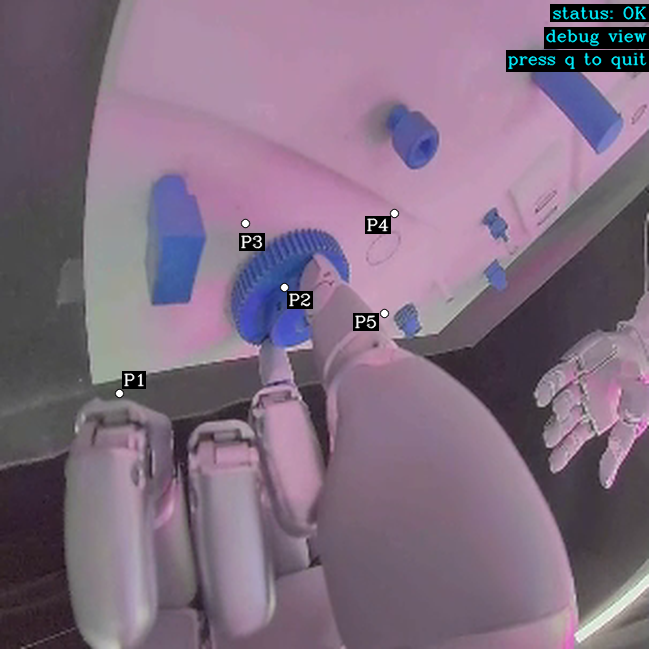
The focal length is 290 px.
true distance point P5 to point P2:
5.3 inches
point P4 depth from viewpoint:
5.7 inches
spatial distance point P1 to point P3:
4.2 inches
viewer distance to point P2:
4.9 inches
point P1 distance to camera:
5.4 inches
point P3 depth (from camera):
4.2 inches
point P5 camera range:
9.5 inches
